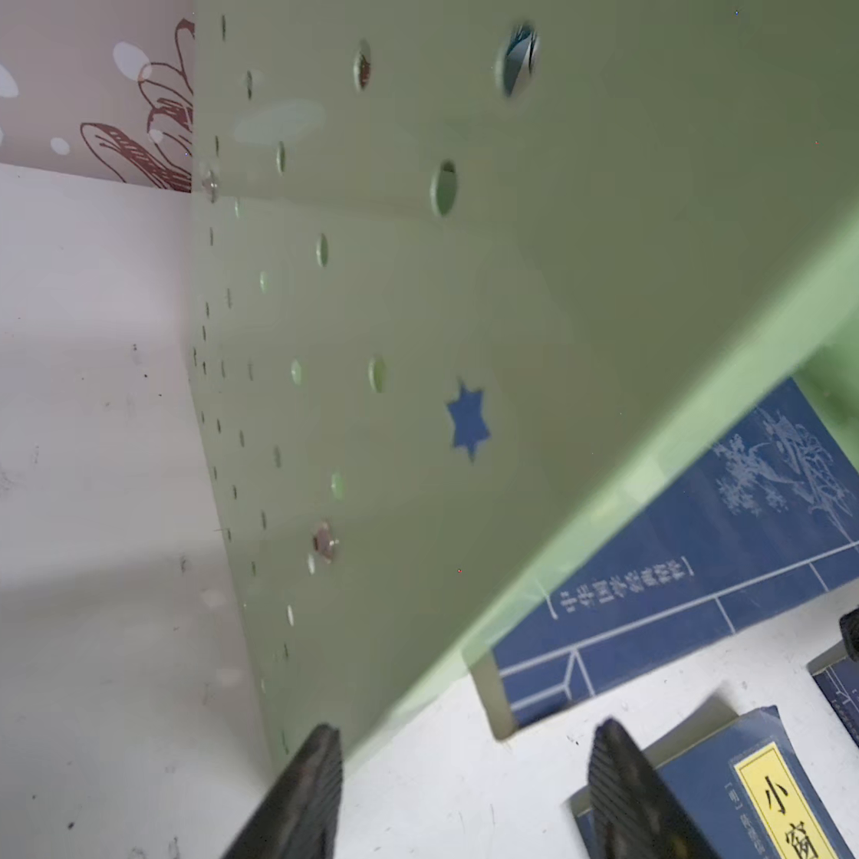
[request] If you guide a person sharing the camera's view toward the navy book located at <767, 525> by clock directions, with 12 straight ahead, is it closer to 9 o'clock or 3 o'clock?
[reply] 3 o'clock
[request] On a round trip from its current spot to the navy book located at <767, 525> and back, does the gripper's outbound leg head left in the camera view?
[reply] no
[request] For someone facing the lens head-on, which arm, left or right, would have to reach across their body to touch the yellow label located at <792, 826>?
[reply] right
